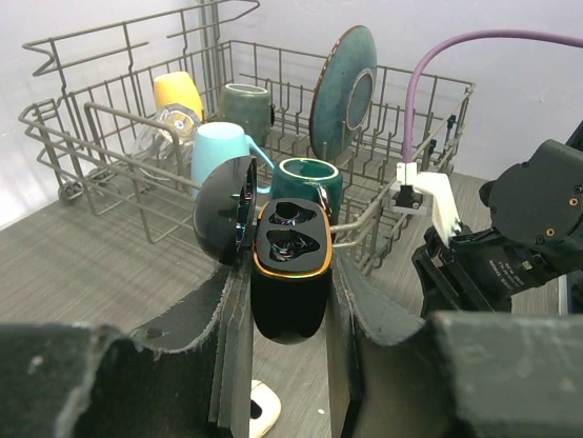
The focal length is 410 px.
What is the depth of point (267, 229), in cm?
12.6
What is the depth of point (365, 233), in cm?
36.0
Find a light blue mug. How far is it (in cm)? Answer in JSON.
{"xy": [220, 141], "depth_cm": 50.2}
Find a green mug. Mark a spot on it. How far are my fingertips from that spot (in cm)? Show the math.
Where the fingertips would meet: pixel (290, 255), depth: about 14.9 cm
Green mug: pixel (300, 178), depth: about 45.1 cm
Ahead = object depth - fingertip depth = 45.1 - 14.9 = 30.2 cm
Right of the fingertips: about 0.4 cm
Down from the fingertips: about -4.6 cm
Straight-line distance = sqrt(ahead^2 + right^2 + down^2) = sqrt(30.2^2 + 0.4^2 + (-4.6)^2) = 30.6 cm
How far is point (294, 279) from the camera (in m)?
0.11
